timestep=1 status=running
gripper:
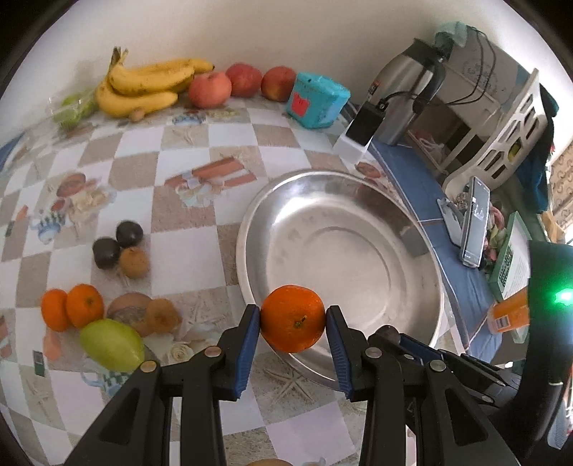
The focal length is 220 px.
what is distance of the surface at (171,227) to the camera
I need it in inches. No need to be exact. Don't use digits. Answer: Seven inches
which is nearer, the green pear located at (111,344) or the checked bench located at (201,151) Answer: The green pear
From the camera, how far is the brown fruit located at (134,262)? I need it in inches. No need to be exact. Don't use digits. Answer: Six inches
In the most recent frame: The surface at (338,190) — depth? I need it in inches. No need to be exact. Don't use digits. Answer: Ten inches
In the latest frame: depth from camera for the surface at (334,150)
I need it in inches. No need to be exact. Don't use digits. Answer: Thirteen inches
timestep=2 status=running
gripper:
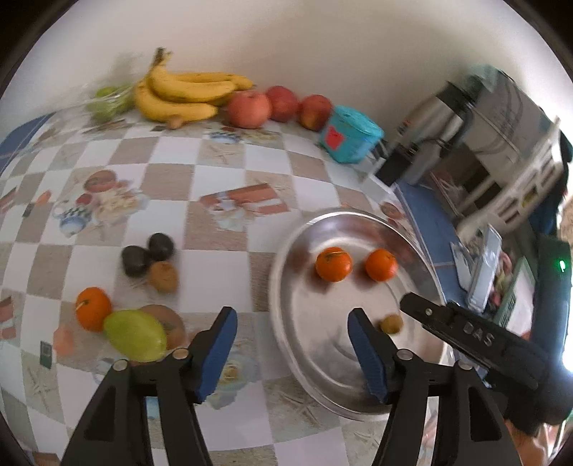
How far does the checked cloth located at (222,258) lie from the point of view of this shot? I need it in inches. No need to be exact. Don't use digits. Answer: Eight inches
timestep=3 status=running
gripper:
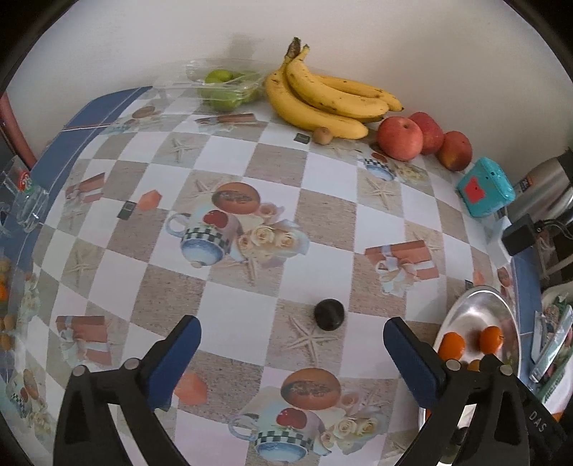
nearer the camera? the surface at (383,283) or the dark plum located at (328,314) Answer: The dark plum located at (328,314)
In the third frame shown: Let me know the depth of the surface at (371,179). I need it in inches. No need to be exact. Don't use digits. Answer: Ten inches
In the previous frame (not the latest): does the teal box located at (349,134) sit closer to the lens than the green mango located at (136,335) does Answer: No
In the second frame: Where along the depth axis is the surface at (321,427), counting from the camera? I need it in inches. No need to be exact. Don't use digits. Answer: Six inches
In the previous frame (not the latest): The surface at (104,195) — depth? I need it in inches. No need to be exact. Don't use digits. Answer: Seven inches
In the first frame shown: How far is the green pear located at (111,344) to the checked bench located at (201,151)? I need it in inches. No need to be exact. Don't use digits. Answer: Nine inches
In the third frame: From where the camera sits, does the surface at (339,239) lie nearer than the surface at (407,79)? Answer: Yes
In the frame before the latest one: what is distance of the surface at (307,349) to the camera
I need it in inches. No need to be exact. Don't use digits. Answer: Seven inches
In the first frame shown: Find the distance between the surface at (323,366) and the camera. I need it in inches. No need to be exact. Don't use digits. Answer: Six inches
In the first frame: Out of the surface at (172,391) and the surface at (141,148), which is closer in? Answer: The surface at (172,391)
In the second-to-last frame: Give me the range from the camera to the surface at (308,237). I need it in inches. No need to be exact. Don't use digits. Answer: Nine inches
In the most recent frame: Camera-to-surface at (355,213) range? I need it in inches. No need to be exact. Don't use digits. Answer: Nine inches
